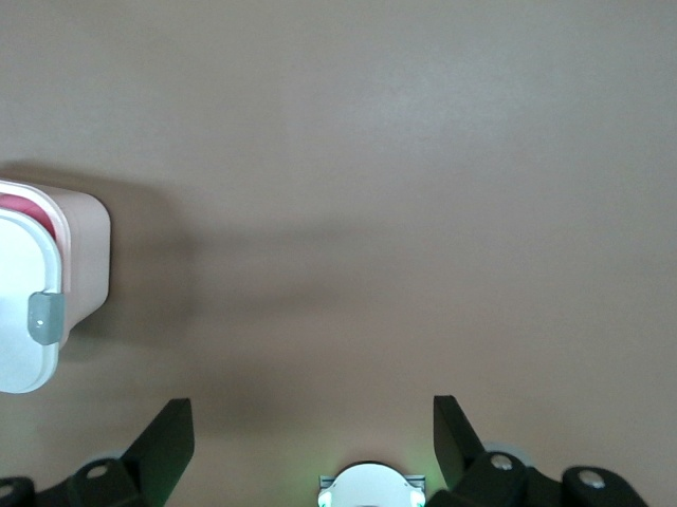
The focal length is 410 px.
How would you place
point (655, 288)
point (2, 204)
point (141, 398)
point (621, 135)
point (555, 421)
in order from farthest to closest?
point (141, 398) > point (555, 421) > point (655, 288) > point (621, 135) > point (2, 204)

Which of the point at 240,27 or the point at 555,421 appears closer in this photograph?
the point at 240,27

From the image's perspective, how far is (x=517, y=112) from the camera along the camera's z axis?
0.57 meters

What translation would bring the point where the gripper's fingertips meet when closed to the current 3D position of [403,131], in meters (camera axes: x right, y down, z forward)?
(0.100, -0.236, 0.419)

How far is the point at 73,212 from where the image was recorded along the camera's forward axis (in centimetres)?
53.3

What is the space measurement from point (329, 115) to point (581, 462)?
0.70 meters

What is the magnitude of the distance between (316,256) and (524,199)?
0.32 metres

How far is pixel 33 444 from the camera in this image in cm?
75.4

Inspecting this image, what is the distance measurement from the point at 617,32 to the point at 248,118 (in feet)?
1.68

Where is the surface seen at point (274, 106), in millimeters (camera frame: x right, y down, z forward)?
(-96, -215, 587)

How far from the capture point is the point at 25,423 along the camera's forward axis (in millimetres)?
744

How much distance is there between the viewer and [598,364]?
2.115 ft

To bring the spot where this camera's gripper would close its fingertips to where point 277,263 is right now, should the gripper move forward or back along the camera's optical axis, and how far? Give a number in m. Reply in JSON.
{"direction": "forward", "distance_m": 0.478}

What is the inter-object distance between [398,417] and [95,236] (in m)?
0.55

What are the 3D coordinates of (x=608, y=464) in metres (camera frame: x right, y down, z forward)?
(0.452, 0.353, 0.684)

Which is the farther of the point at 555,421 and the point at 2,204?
the point at 555,421

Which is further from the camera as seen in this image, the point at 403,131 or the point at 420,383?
the point at 420,383

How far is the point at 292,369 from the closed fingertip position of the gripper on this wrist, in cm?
54.0

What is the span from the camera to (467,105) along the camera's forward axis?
1.866 ft

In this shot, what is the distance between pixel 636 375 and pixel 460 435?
69.5cm

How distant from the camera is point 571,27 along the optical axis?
538 millimetres

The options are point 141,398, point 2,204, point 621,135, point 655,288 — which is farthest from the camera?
point 141,398

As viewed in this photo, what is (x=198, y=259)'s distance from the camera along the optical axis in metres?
0.65

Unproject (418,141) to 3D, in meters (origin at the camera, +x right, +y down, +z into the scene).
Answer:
(0.110, -0.164, 0.585)

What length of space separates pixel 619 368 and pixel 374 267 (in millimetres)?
421

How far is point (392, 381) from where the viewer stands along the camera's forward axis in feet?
2.22

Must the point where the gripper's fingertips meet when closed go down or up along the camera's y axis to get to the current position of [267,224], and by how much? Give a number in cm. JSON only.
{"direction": "up", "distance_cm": 10.7}
